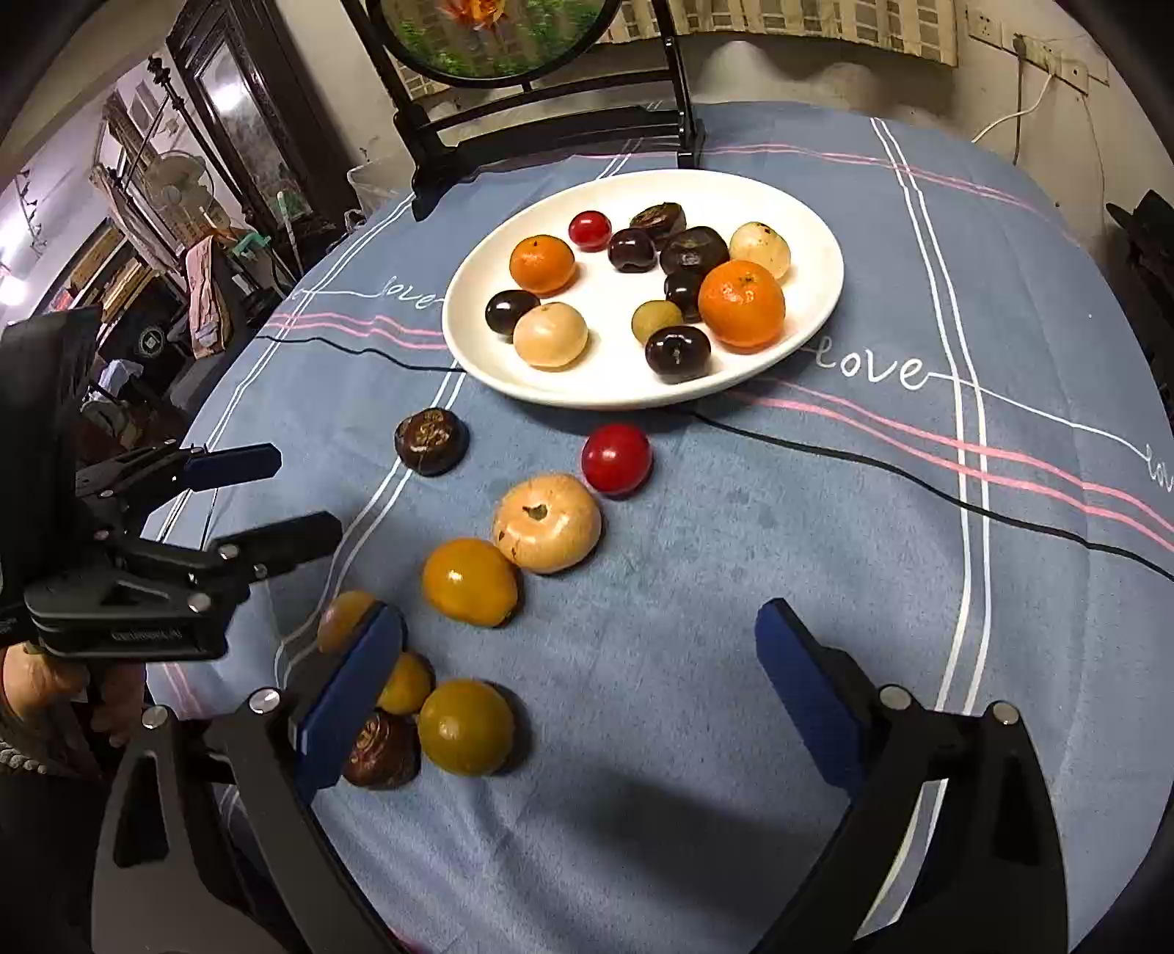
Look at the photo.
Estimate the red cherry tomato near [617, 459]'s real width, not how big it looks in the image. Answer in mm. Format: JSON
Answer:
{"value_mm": 33}
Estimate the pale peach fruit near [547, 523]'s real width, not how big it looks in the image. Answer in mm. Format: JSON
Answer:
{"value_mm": 46}
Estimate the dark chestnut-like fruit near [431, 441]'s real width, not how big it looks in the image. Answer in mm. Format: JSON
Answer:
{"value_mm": 41}
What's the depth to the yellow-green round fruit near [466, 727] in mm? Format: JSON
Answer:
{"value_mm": 144}
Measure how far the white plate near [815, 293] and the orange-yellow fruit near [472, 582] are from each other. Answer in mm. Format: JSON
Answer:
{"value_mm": 230}
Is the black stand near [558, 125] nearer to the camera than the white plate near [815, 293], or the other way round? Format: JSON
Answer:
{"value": "white plate"}
